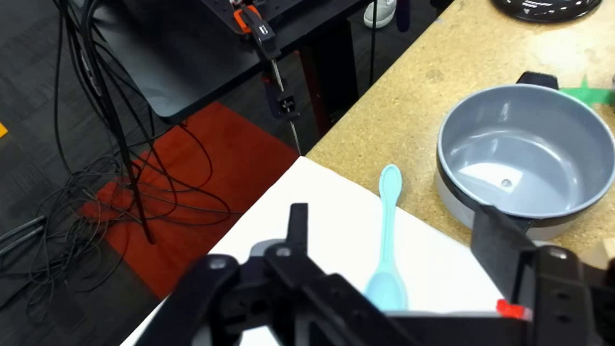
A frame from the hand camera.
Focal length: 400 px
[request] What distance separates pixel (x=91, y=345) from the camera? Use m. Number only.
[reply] 1.047
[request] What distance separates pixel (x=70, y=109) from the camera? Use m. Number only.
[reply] 1.570
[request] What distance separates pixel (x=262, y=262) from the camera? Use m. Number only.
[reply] 0.121
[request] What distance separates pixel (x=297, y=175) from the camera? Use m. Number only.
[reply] 0.384
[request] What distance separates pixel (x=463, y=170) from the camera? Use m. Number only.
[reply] 0.355
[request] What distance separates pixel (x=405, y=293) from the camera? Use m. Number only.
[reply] 0.303
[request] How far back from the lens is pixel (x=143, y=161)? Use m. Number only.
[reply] 1.353
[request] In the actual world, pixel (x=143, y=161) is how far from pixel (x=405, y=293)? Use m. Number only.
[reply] 1.225
